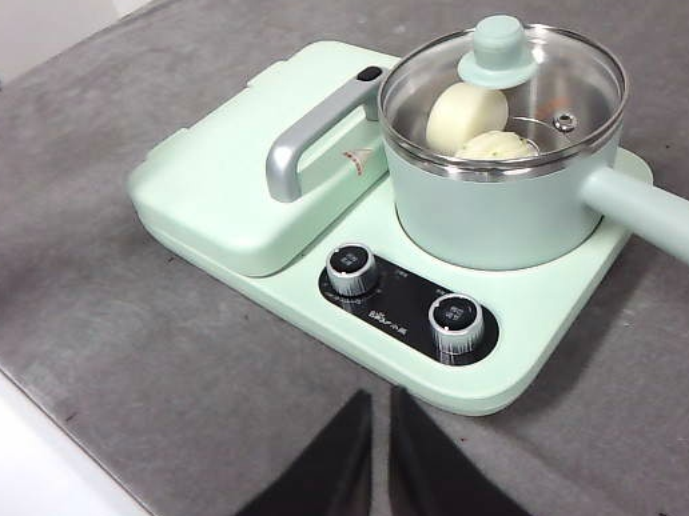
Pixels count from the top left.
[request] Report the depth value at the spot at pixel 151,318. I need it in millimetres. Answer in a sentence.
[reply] Along the camera's viewing axis, the spot at pixel 151,318 is 505 mm out.
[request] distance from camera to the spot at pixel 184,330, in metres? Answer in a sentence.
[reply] The camera is separated from the spot at pixel 184,330 by 0.49 m.
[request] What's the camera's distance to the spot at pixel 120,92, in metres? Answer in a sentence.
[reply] The camera is separated from the spot at pixel 120,92 by 0.78 m.
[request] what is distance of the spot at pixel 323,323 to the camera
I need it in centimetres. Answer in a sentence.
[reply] The spot at pixel 323,323 has a depth from the camera of 40 cm.
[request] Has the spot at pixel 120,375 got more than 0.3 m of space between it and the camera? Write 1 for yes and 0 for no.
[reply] 1
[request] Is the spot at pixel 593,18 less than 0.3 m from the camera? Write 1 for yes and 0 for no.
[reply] 0
